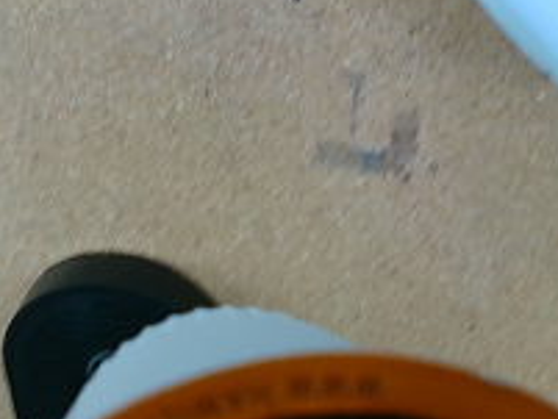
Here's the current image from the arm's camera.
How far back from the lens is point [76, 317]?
Roughly 41.6 cm from the viewpoint.
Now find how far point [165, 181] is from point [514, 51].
Looks like 16.7 cm.
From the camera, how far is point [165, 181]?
It's about 40.7 cm away.
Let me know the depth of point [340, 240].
41.4 cm.
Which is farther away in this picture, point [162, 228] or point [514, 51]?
I'd go with point [162, 228].
